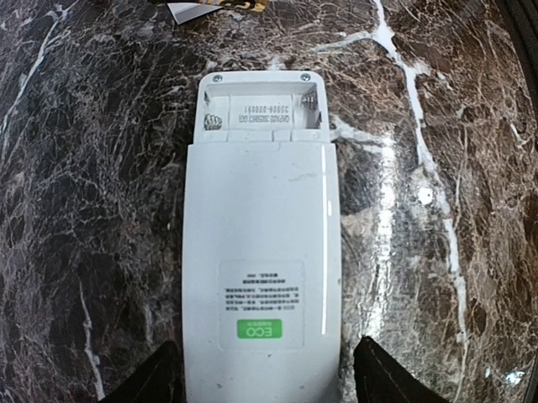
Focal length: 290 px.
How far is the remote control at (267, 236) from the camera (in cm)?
10.1
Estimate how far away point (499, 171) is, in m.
0.11
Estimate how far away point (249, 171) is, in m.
0.10
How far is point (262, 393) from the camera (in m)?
0.08
